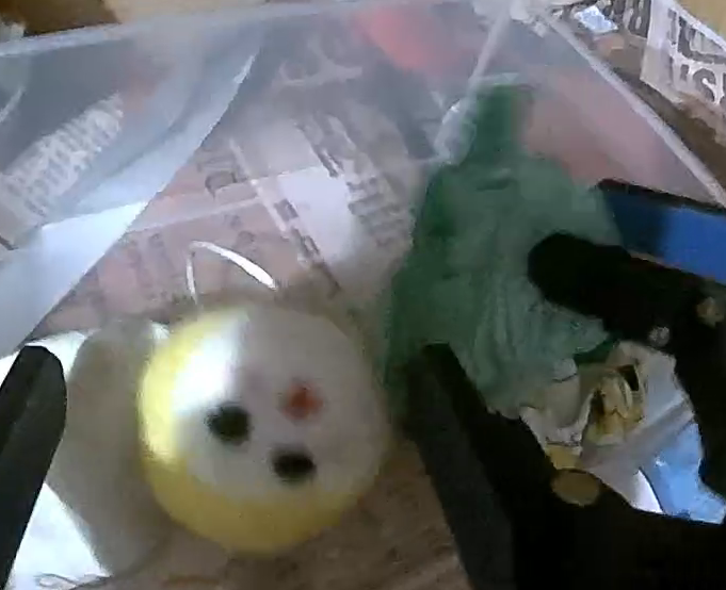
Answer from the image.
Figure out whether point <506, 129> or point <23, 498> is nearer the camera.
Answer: point <23, 498>
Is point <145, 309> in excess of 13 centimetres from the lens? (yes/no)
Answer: yes
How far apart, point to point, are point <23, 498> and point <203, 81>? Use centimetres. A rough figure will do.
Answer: 16
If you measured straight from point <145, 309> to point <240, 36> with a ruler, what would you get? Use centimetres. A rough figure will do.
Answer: 9
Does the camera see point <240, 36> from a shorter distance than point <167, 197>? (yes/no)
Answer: yes
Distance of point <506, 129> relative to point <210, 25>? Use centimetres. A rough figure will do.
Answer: 9
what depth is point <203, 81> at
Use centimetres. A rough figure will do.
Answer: 21
